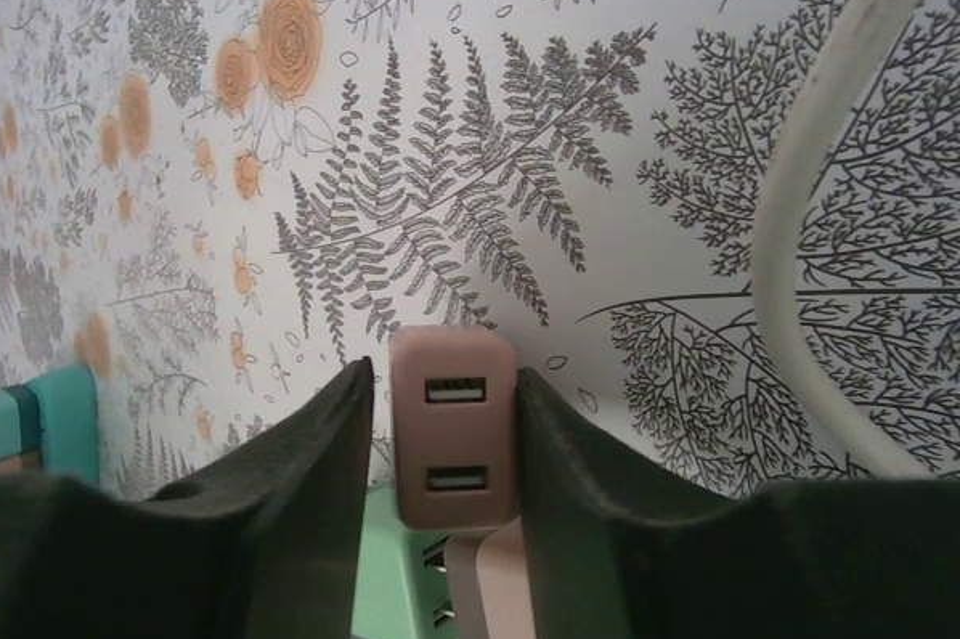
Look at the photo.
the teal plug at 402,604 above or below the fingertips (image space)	below
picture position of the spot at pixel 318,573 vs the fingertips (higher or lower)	lower
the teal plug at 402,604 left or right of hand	left
